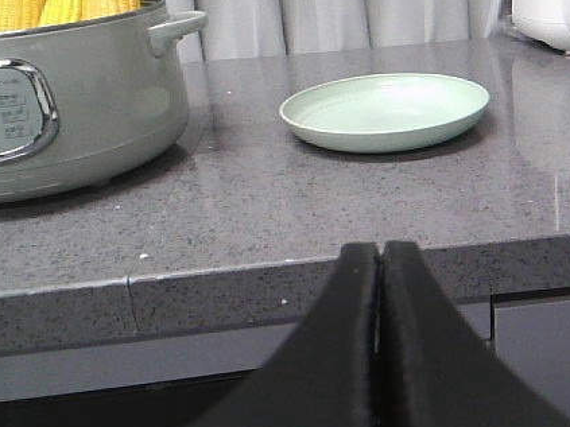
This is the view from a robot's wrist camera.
Prompt: Relative to the TCP, is the electric pot at <62, 105> off to the right?
Response: No

Prompt: What is the projected distance from the fingertips to the electric pot at <62, 105> along the approach direction in inches? No need to be exact.
Response: 14 inches

